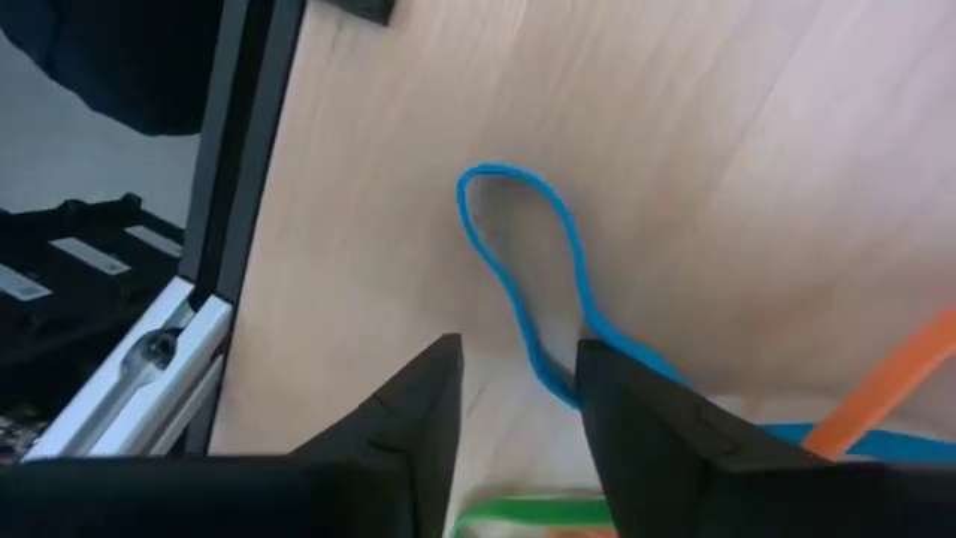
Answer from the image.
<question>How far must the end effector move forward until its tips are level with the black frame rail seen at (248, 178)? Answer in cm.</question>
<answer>1.6</answer>
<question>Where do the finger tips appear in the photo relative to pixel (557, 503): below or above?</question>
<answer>above</answer>
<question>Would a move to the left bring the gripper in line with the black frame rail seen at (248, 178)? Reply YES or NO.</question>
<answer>YES</answer>
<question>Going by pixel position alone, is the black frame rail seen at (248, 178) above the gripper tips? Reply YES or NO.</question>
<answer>YES</answer>
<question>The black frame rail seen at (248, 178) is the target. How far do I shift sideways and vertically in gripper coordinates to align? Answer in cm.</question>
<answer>6.5 left and 3.7 up</answer>
